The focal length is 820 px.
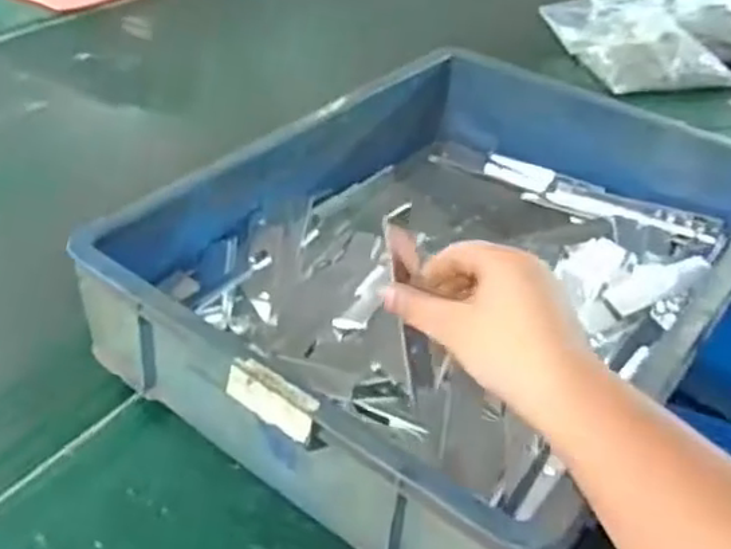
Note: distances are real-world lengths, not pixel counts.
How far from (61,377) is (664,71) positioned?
43.24 inches

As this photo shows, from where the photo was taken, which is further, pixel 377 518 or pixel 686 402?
pixel 686 402

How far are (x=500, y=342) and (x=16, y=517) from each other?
14.23 inches

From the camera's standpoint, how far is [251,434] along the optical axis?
24.84 inches

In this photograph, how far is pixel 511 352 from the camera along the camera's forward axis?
0.504 meters

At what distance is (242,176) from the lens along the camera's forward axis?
77.0cm

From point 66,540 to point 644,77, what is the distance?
1184 mm

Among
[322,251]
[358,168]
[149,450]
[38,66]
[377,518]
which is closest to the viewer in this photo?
[377,518]

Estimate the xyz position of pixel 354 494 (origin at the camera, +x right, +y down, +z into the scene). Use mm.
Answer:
(-9, 152, 589)

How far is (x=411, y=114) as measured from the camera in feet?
3.215

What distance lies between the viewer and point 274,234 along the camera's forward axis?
29.85 inches

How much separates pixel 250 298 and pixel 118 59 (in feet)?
2.567

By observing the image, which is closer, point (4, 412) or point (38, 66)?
point (4, 412)

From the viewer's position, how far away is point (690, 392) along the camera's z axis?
144.8 centimetres

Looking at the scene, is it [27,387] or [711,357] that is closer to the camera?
[27,387]

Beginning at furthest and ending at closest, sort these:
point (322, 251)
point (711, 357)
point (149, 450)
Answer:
point (711, 357)
point (322, 251)
point (149, 450)

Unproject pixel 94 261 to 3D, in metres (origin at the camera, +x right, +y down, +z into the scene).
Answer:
(-0.213, -0.010, 0.629)

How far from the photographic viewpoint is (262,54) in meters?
2.098

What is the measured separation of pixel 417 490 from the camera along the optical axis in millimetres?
501

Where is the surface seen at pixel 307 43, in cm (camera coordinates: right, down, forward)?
(-16.1, -64.6, 225.5)

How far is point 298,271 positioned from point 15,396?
0.272m

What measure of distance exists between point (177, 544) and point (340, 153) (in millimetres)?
468

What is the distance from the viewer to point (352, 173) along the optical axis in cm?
95.5
